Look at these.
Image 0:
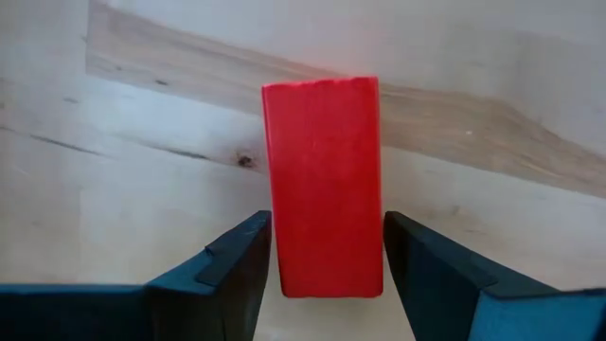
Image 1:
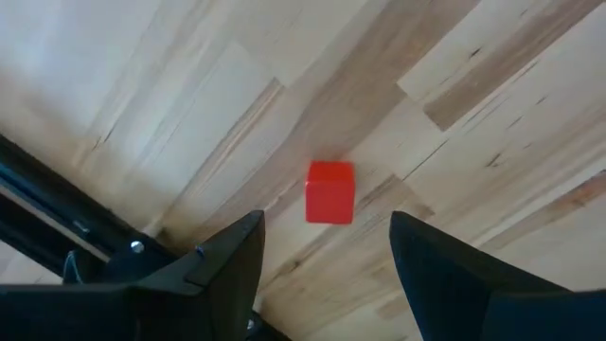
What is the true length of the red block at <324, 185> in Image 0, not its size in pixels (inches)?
2.4 inches.
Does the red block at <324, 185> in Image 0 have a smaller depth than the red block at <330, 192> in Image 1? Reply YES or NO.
YES.
